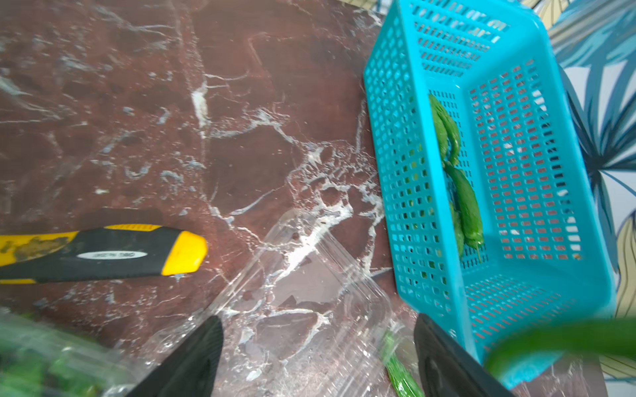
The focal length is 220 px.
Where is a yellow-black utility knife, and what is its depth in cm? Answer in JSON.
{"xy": [118, 251], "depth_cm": 15.6}
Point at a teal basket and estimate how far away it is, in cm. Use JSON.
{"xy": [469, 51], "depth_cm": 31.6}
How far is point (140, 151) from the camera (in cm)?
18.8
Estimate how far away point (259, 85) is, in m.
0.240
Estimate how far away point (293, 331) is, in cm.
21.3
